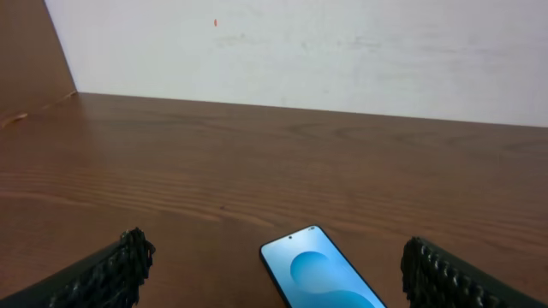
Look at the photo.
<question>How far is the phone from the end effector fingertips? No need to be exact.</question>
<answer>18 cm</answer>
